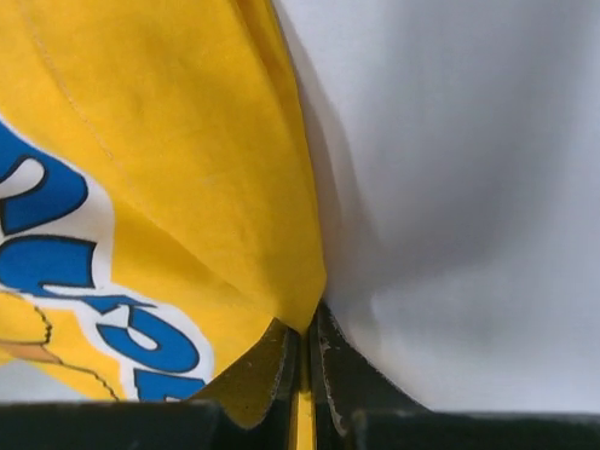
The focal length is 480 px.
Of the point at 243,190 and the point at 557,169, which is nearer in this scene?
the point at 557,169

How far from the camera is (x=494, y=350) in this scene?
0.13 metres

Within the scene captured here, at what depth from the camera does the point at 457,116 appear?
0.300 feet

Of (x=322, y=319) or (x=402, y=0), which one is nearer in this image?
(x=402, y=0)

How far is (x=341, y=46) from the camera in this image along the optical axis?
93 millimetres

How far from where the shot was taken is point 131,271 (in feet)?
0.48

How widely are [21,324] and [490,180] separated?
7.51 inches

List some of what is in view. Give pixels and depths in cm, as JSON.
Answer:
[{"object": "table", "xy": [512, 190], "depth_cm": 9.6}, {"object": "mat", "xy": [113, 131], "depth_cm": 11.7}]

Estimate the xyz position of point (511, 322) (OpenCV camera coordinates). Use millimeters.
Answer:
(54, 25, 118)

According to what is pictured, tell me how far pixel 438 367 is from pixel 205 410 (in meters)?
0.12

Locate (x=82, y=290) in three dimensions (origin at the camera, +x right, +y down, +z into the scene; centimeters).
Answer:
(-7.5, 2.3, 16.5)

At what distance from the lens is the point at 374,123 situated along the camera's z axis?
0.327ft

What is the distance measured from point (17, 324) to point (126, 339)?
0.06 metres

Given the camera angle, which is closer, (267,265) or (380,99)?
(380,99)

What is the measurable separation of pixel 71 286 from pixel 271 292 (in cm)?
8.0

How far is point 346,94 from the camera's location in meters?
0.10

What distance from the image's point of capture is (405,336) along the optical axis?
13.7cm

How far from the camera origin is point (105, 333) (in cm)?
18.1
